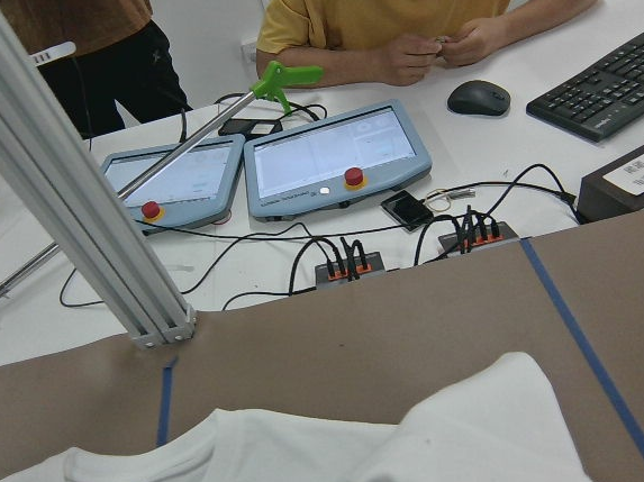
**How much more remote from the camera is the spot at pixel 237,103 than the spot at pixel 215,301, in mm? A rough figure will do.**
~221mm

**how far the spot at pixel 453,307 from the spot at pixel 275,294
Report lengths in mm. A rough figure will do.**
~283mm

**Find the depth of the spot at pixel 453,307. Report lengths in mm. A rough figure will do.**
~526mm

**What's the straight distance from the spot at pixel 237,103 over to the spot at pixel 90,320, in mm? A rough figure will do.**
~463mm

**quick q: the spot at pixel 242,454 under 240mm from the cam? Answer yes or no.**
No

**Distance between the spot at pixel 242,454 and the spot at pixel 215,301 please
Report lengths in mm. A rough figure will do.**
~312mm

